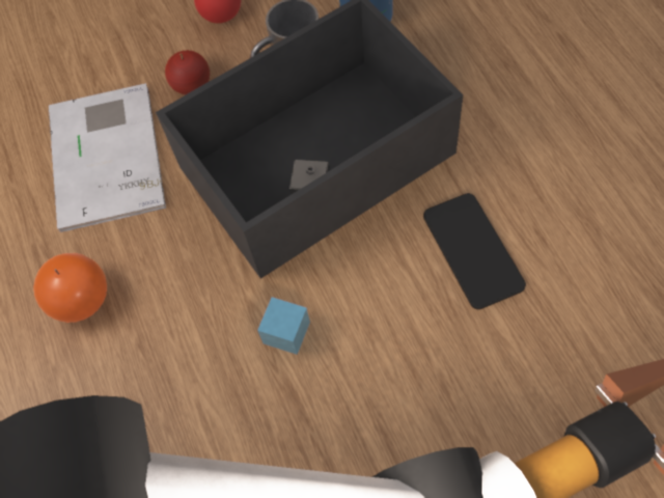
Query: what depth is the phone located at <474, 251> at
Measure in centimeters. A rough figure will do. Answer in JSON.
Result: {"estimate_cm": 95}
Query: Assess if the book located at <105, 158> is at a larger distance from the camera than the block located at <284, 326>. Answer in JSON.
Result: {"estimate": true}
Query: I need to know which of the spot at <3, 237> and the spot at <133, 421> is farther from the camera. Answer in JSON.
Result: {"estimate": "spot at <3, 237>"}
Query: Tell me if the spot at <212, 445> is beyond 200 centimeters from the camera. Answer in JSON.
Result: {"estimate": false}
Query: Range to the spot at <366, 491> in centimeters? A rough figure will do. Answer in JSON.
Result: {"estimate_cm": 57}
Query: How far into the scene is the spot at <112, 160>, counting from the camera in centimeters? A rough figure will do. Answer in JSON.
Result: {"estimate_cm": 104}
Query: If I'm looking through this camera, how far away is the spot at <391, 413> in centimeters? A rough figure will do. Answer in JSON.
Result: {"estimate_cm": 87}
Query: From this vantage point, how far off is the spot at <85, 212> in centimeters? A rough figure will do. Answer in JSON.
Result: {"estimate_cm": 101}
